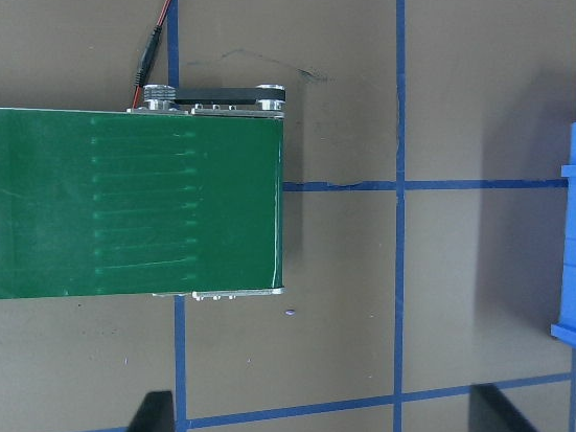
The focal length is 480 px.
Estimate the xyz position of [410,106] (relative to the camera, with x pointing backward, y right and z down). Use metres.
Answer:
(-0.524, 0.132, -0.118)

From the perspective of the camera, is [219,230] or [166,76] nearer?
[219,230]

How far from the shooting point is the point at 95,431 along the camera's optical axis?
467 mm

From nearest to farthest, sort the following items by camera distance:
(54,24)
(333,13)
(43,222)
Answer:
(43,222) → (54,24) → (333,13)

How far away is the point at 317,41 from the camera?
0.494m

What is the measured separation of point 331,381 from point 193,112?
1.045 feet

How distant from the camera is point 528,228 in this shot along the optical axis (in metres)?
0.571

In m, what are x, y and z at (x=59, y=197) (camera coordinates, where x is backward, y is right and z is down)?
(-0.382, -0.182, -0.015)

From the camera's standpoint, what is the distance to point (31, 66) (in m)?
0.431

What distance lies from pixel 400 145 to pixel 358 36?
123mm

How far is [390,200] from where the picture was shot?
0.526m

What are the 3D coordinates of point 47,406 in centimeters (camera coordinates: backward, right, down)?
(-45.5, -22.8, 18.1)

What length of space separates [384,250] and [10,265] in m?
0.356

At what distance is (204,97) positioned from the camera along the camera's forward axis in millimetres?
414

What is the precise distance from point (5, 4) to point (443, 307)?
0.531 metres

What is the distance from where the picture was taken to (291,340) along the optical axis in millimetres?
509

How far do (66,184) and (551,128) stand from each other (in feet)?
1.722

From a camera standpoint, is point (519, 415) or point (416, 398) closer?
point (519, 415)

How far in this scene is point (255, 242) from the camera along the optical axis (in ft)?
1.384

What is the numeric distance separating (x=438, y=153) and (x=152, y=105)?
30.8 cm

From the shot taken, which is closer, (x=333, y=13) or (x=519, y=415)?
(x=519, y=415)

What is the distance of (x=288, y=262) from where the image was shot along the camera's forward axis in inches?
19.77

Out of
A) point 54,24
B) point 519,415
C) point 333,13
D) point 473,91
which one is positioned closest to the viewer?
point 519,415
